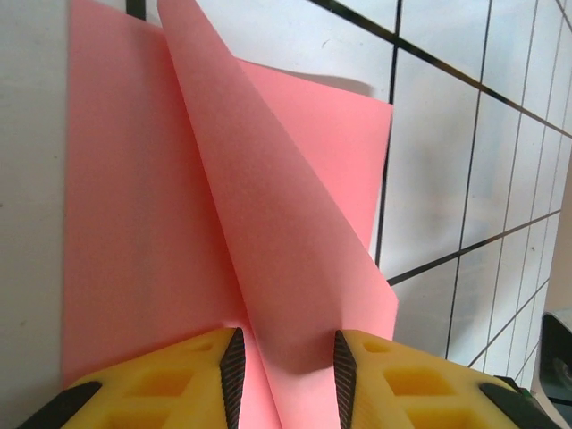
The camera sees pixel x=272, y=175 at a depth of 0.08 m.
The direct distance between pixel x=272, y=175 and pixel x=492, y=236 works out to 0.25 m.
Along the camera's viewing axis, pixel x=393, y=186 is 0.15 m out.
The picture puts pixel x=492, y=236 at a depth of 0.27 m.
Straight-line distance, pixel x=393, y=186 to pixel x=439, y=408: 0.10 m.
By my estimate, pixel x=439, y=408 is 0.06 m from the camera.
